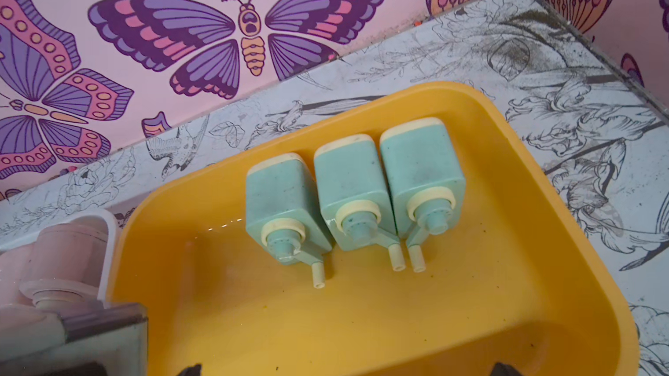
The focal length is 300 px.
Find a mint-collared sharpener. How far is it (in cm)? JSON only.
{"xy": [424, 173], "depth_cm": 21.4}
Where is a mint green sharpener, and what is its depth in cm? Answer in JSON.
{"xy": [354, 197], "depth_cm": 22.0}
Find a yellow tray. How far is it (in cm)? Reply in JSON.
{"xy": [345, 373], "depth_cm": 24.4}
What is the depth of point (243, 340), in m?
0.281
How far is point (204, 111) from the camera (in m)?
0.488
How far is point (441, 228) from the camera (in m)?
0.214
